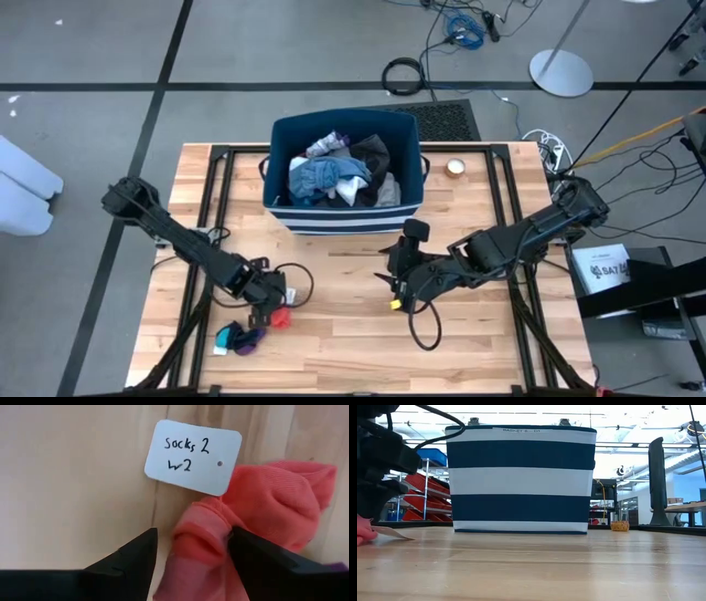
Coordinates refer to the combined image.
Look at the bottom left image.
[request] Please report the distance between the fingertips and the bunched coral-red sock located at (256, 522). Give it in centimetres.
[reply] about 3.8 cm
[request] Please report the distance between the fingertips and the white tag located at (192, 456). Give it in centimetres.
[reply] about 4.7 cm
